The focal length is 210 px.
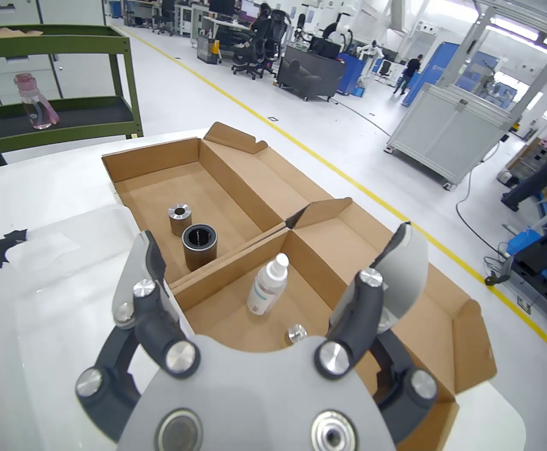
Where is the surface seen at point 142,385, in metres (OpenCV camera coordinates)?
(-0.153, 0.204, 0.232)

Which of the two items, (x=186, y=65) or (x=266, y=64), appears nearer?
(x=186, y=65)

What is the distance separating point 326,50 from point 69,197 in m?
3.591

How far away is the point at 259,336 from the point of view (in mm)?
294

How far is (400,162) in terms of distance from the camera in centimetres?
228.6

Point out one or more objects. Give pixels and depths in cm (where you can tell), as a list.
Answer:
- metal-topped cylinder (179,219): 34.3 cm
- clear plastic bin (64,273)
- dark hollow cylinder (200,247): 29.1 cm
- white bottle (267,286): 24.7 cm

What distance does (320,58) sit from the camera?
2.726 metres

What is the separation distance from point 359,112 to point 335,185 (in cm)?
242.8

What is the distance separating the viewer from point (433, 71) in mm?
3571

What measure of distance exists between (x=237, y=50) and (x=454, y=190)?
3.677 metres

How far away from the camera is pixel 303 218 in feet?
1.180

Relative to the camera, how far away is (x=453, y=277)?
125.4 cm

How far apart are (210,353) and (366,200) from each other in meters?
1.767

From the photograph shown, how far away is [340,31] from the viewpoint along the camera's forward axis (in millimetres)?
2634

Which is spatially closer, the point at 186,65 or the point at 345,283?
the point at 345,283

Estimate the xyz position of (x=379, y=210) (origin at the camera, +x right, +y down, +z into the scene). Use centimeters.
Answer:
(86.0, -5.1, 156.6)

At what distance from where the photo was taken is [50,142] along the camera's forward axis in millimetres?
727

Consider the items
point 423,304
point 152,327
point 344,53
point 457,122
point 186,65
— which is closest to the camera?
point 152,327
